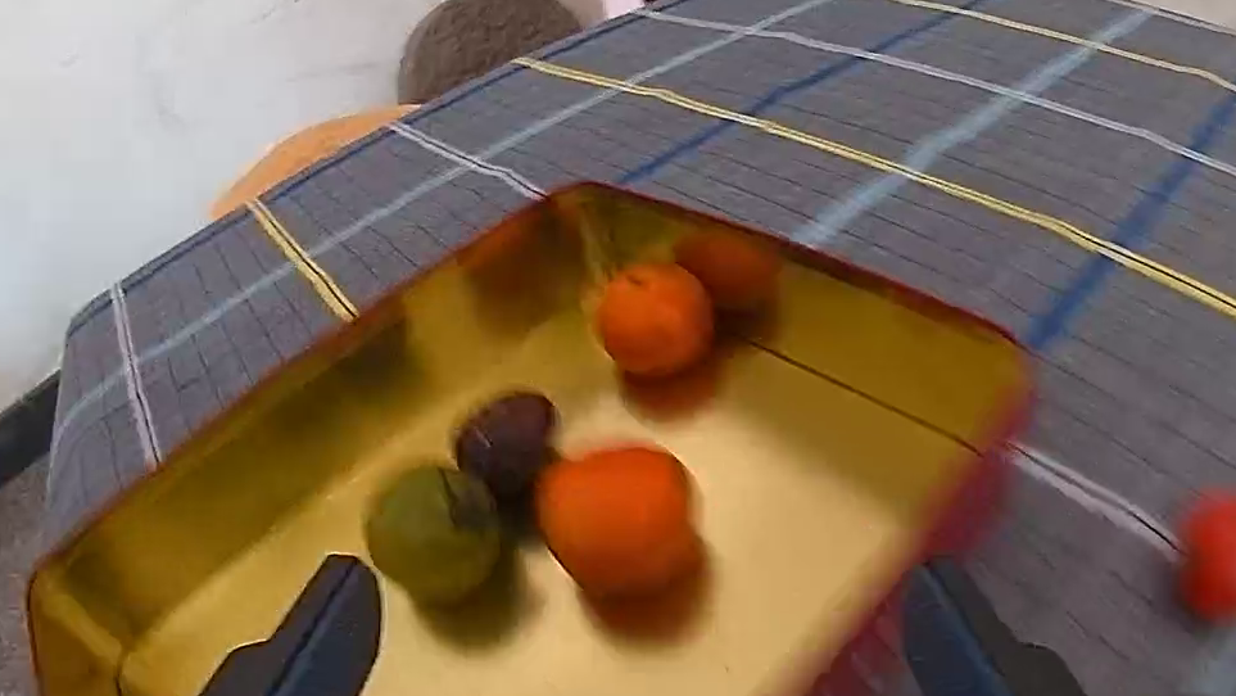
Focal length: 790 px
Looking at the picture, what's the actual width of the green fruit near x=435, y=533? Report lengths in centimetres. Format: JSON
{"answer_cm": 3.6}
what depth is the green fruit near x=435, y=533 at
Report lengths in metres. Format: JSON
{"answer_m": 0.193}
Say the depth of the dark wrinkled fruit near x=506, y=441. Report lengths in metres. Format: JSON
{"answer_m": 0.217}
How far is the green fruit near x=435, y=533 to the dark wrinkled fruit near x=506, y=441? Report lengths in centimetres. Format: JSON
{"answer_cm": 3.5}
